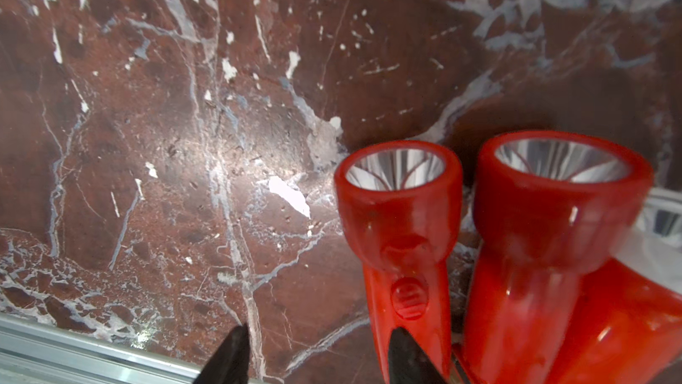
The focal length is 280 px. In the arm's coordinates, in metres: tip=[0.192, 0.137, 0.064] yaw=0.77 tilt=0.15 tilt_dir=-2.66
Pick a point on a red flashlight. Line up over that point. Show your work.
Red flashlight: pixel (562, 186)
Spot straight below the gripper: (334, 230)
Error right in the image: about 0.069 m
Error up in the image: about 0.048 m
Image right, in the arm's axes = (cos(yaw), sin(yaw)) = (cos(0.77), sin(0.77)) = (0.718, 0.696)
Image up, in the arm's axes = (-sin(yaw), cos(yaw)) = (-0.696, 0.718)
Move = error right * image right + error up * image up = 0.069 * (0.718, 0.696) + 0.048 * (-0.696, 0.718) = (0.016, 0.082) m
Target = tip + move = (0.192, 0.137) + (0.016, 0.082) = (0.208, 0.219) m
Distance to move = sqrt(0.016^2 + 0.082^2) = 0.084 m
Lined up before moving (within 0.02 m)? 0.084 >= 0.02, so no
